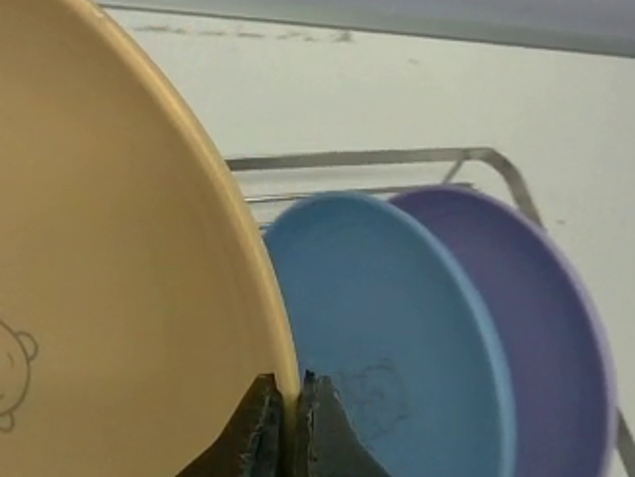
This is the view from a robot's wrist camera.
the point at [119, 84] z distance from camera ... 152 mm
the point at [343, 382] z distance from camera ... 384 mm
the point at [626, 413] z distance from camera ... 578 mm
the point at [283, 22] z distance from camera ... 613 mm
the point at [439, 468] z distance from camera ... 318 mm
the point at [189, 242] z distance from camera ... 156 mm
